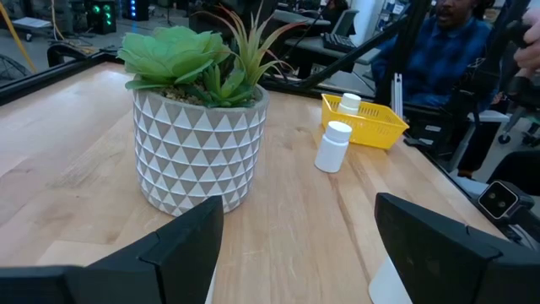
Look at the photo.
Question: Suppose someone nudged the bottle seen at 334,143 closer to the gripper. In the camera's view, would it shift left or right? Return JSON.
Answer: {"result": "left"}

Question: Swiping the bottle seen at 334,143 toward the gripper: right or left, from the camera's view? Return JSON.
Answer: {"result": "left"}

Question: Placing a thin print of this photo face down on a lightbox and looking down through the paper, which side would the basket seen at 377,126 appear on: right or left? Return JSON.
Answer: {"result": "left"}

